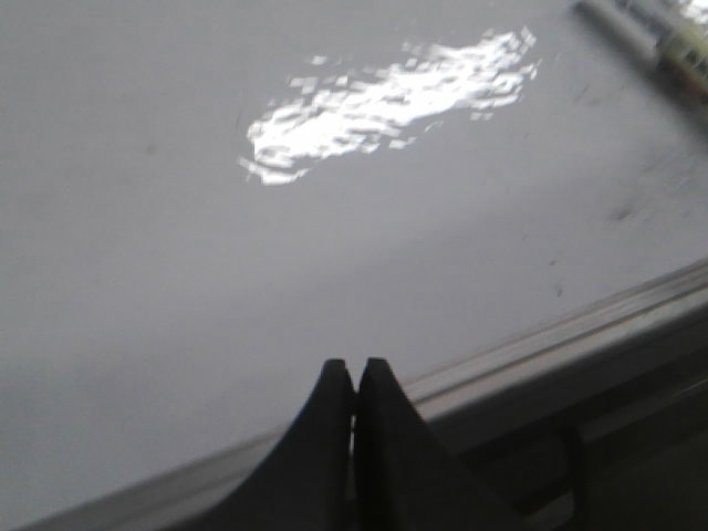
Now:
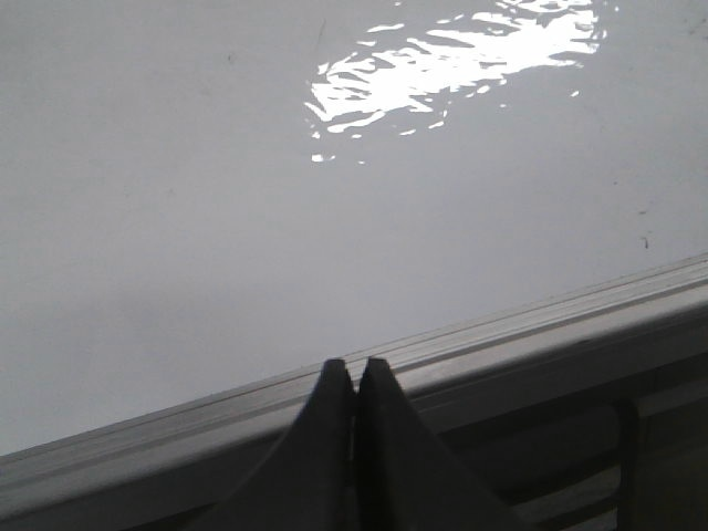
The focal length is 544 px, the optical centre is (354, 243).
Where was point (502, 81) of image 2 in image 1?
[414, 151]
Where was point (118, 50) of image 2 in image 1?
[36, 148]
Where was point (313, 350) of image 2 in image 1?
[253, 432]
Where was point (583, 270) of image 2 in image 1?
[505, 323]
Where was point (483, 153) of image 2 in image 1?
[403, 219]
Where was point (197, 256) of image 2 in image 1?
[127, 348]
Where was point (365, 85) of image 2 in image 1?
[286, 164]
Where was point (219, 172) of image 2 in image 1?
[146, 260]
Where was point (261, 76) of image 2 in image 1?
[183, 163]
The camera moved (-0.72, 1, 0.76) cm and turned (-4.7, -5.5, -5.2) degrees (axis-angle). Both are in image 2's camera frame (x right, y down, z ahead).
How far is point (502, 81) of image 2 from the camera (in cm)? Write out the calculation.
Match in image 1: (414, 151)
Lens distortion: small
Without the rotation = (414, 151) rotated by (4.7, 5.5, 5.2) degrees = (480, 111)
Shift in y = 111 - 81 = 30 px
Pixels from centre = 111 - 243 = -132 px
Depth = (focal length · move down - pixels from centre · move ahead) / shift = (544 · 1 - (-132) · 0.76) / 30 = (544 - (-100.32)) / 30 = 644.32 / 30 = 21.5 cm
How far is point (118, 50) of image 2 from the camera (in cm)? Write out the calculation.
Match in image 1: (36, 148)
Lens distortion: small
Without the rotation = (36, 148) rotated by (4.7, 5.5, 5.2) degrees = (109, 82)
Shift in y = 82 - 50 = 32 px
Pixels from centre = 82 - 243 = -161 px
Depth = (focal length · move down - pixels from centre · move ahead) / shift = (544 · 1 - (-161) · 0.76) / 32 = (544 - (-122.36)) / 32 = 666.36 / 32 = 20.8 cm
